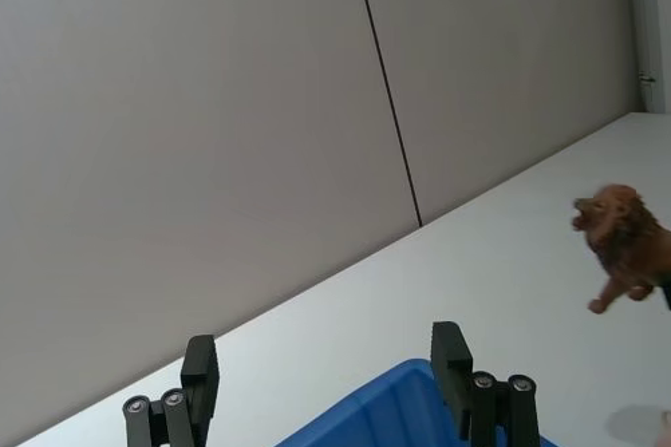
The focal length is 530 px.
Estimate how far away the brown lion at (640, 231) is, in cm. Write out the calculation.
Actual size ≈ 4.9 cm
Endpoints: (625, 187), (657, 282)
Size in the image = √((657 − 625)² + (282 − 187)²) = 100 px
Distance = focal length × actual size / size in the image = 530 × 4.9 / 100 = 26.0 cm
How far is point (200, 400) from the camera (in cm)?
14.9
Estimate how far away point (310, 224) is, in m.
0.577
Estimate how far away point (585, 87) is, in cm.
73.1
